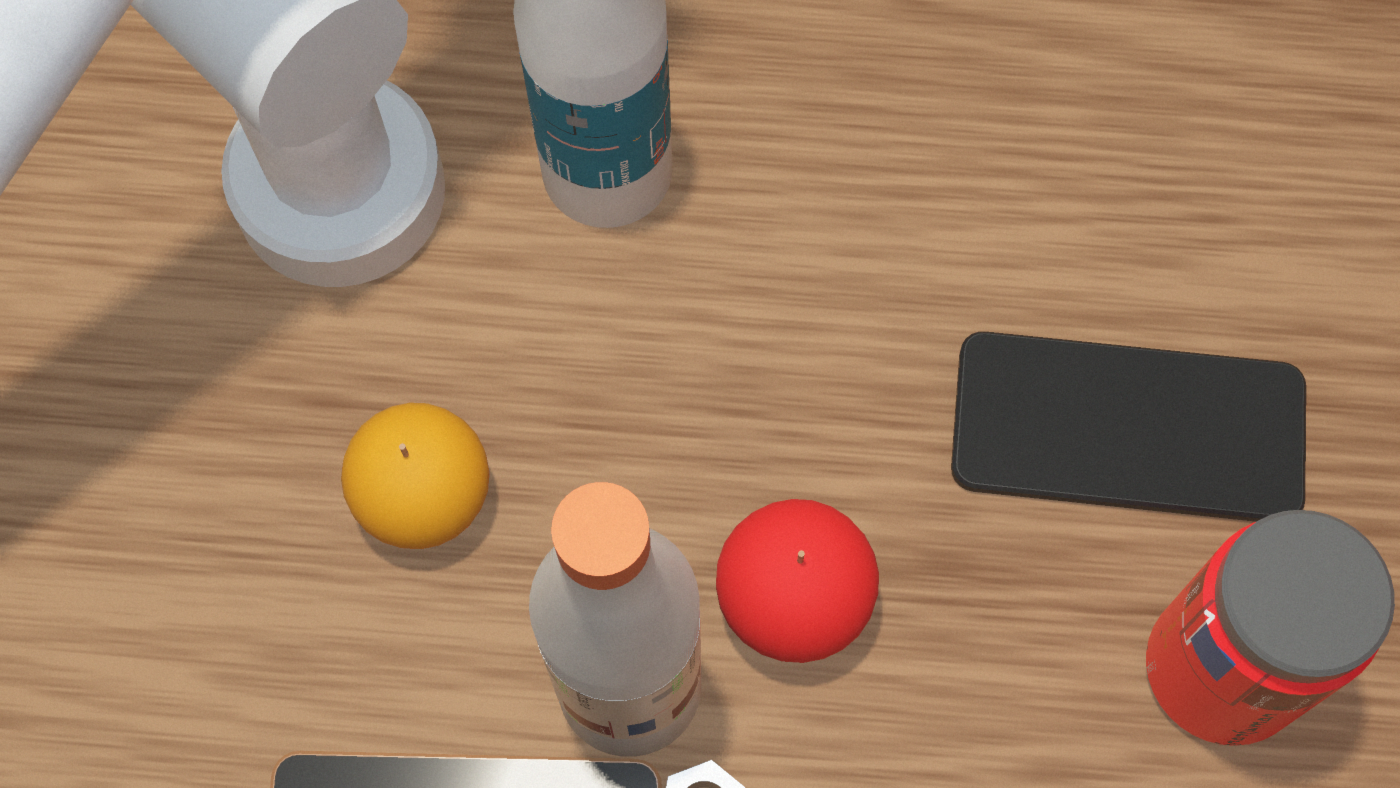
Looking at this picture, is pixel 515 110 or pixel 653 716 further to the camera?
pixel 515 110

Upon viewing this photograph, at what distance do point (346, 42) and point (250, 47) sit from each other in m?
0.037

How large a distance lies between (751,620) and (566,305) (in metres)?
0.181

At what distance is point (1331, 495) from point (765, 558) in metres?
0.256

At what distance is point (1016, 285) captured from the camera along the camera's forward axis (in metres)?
0.891

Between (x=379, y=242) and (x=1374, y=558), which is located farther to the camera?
(x=379, y=242)

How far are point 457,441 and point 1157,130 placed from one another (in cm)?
35.5

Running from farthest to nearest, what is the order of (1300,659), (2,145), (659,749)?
1. (659,749)
2. (1300,659)
3. (2,145)

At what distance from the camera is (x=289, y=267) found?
0.876m

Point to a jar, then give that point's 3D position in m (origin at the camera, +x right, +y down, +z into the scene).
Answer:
(1270, 627), at (0.202, 0.083, 0.706)

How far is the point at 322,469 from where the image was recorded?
86.3 centimetres

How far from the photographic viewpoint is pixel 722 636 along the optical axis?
32.94 inches

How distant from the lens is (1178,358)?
34.24 inches

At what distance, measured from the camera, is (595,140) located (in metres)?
0.822

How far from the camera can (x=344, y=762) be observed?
81.1 cm

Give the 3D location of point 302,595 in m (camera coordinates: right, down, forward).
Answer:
(-0.168, 0.085, 0.844)

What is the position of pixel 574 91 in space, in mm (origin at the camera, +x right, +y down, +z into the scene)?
(-49, -119, 785)

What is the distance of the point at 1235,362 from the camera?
0.869 meters
